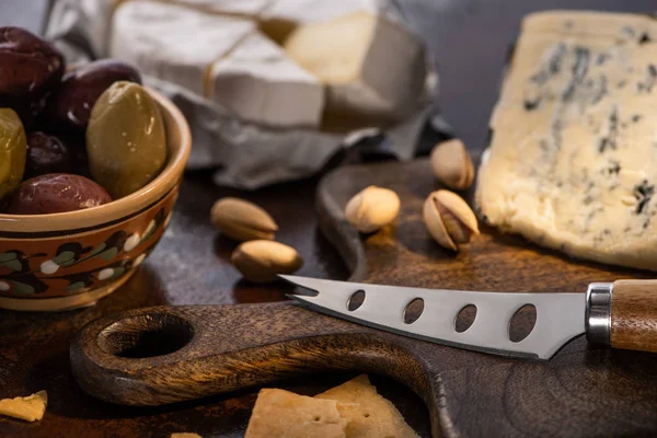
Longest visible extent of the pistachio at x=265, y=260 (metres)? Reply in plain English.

Maybe 0.021 m.

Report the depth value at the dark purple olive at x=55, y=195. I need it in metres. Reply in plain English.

Roughly 0.367 m.

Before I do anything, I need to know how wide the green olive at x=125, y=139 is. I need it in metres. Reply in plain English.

0.022 m, roughly.

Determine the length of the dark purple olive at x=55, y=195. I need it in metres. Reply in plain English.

That's around 0.027 m.

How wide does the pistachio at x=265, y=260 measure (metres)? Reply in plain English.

About 0.012 m across.

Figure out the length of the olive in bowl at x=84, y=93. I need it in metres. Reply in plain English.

0.028 m or so.

